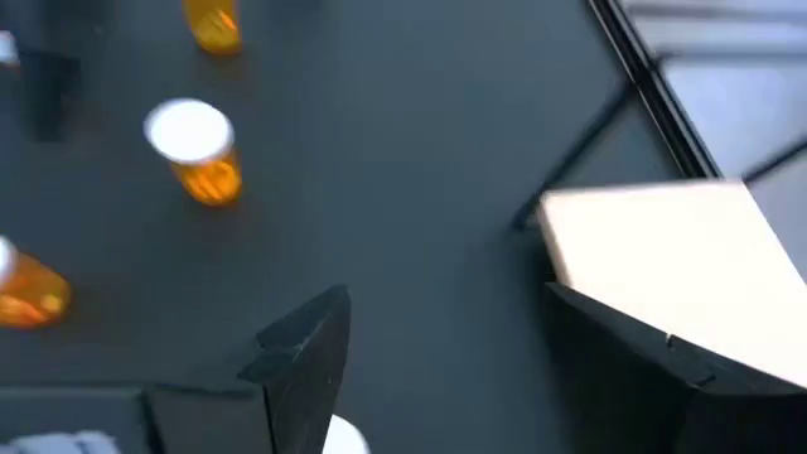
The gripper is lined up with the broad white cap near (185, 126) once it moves 6.0in left and 1.0in up.
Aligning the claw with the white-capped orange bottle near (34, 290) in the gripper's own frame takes 9.1in left and 2.5in down.
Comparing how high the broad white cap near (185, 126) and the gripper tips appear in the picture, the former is higher.
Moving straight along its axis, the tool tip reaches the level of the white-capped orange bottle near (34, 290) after 4.5in.
